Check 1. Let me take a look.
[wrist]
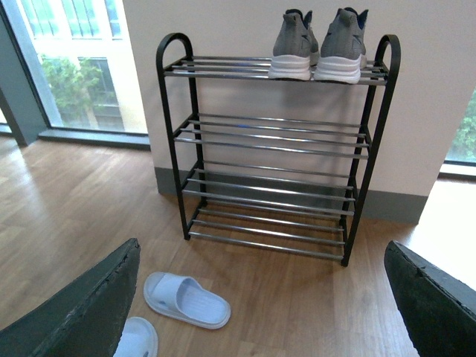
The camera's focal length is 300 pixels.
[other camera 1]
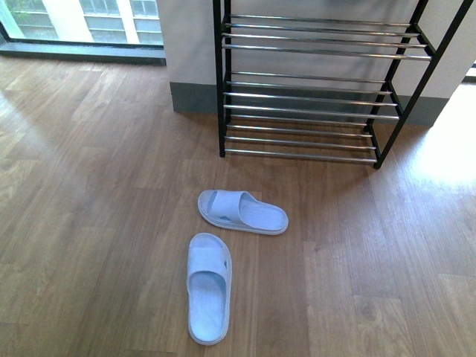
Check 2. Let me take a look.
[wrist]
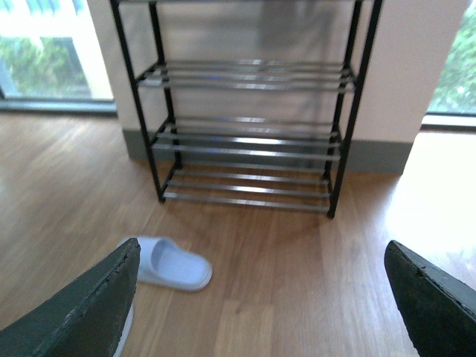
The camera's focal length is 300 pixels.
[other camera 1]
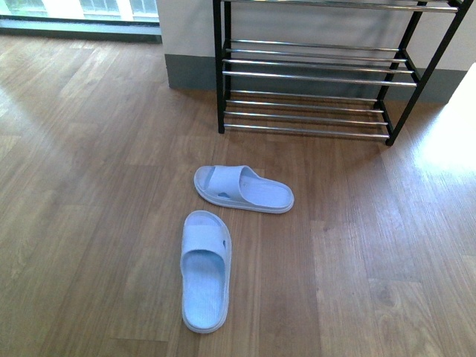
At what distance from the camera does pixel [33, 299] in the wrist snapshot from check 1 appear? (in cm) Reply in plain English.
I'd estimate 78.7 centimetres.
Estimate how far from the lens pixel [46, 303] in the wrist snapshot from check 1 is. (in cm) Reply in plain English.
6.6 centimetres or so.
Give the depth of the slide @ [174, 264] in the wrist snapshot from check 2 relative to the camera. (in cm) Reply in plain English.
Estimated at 64.5 centimetres.
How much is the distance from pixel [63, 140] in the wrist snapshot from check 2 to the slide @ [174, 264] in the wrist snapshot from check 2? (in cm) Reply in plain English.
About 74.7 centimetres apart.
